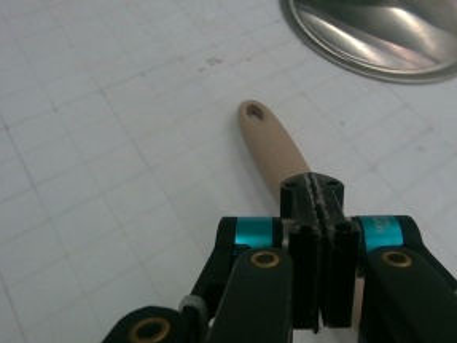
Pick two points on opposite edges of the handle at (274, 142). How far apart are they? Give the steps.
True size ≈ 2.1 cm
Endpoints: (252, 156), (288, 135)
Size in pixels = √((288 − 252)² + (156 − 135)²) = 42 px
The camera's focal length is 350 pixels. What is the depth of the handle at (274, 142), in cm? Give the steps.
Depth = focal length × true size / size in pixels = 350 × 2.1 / 42 = 17.5 cm
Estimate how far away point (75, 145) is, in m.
0.169
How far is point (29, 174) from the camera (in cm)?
15.9
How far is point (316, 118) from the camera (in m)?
0.191
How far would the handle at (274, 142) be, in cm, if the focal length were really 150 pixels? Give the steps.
Depth = focal length × true size / size in pixels = 150 × 2.1 / 42 = 7.5 cm
